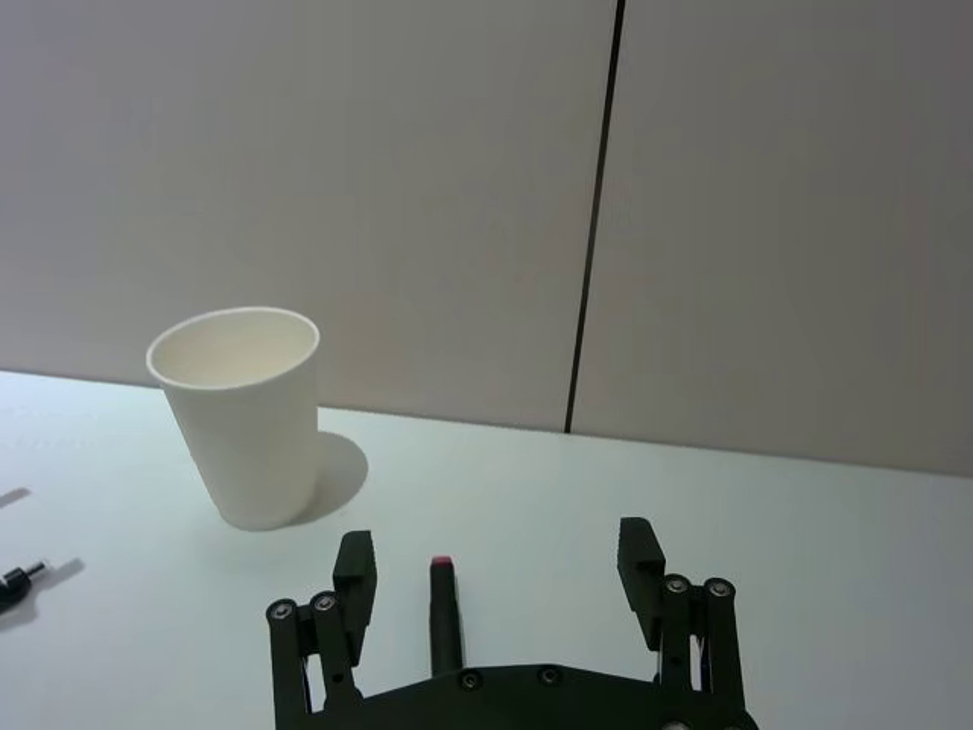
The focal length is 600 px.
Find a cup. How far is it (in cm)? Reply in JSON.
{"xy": [251, 455], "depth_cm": 32.1}
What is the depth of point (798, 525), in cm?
37.1
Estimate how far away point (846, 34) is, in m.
0.29
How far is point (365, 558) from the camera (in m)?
0.15
